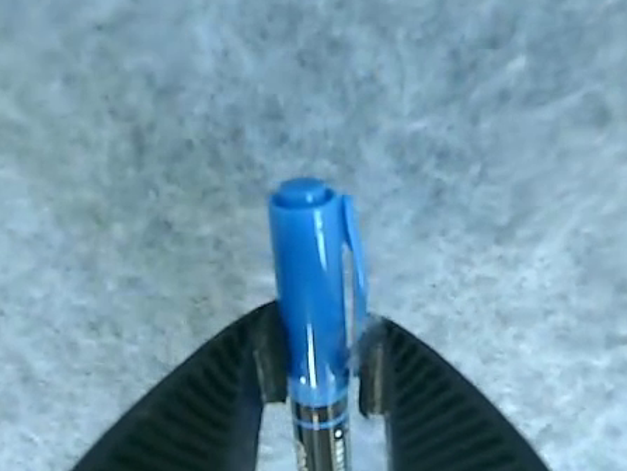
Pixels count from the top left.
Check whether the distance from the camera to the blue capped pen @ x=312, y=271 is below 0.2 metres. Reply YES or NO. YES
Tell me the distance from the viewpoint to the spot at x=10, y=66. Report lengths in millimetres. 126 millimetres
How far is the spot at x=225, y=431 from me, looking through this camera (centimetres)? 9.5 centimetres
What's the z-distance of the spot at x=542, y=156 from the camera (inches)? 4.9 inches
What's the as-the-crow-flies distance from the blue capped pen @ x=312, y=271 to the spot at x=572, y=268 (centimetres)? 6.2 centimetres
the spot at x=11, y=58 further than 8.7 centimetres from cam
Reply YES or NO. YES
